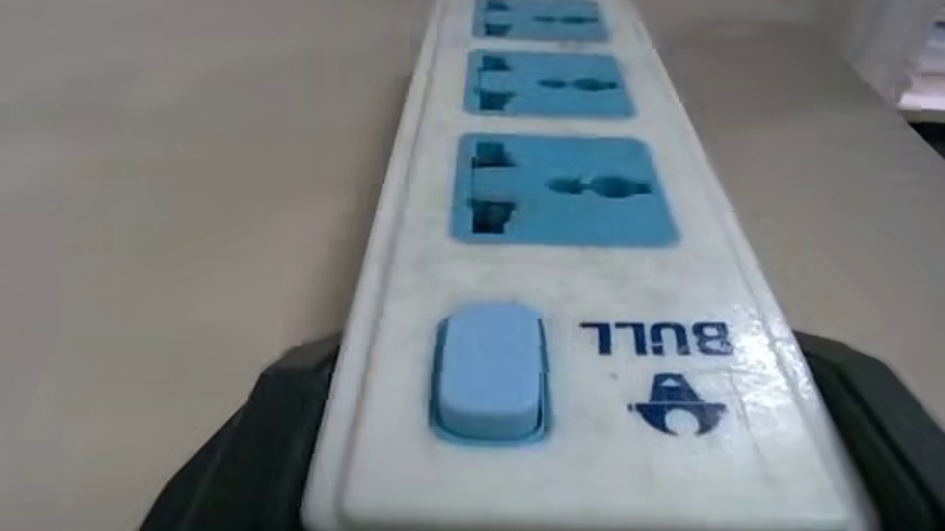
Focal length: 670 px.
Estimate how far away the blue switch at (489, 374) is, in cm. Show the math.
Real size ≈ 1.2 cm
Opposite edges: (435, 374), (544, 374)
Size in pixels = 544 − 435 = 109 px
Distance from the camera = focal length × real size ÷ size in pixels = 670 × 1.2 ÷ 109 = 7.4 cm
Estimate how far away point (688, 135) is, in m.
0.124
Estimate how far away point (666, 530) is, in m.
0.062
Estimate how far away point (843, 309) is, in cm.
13.2
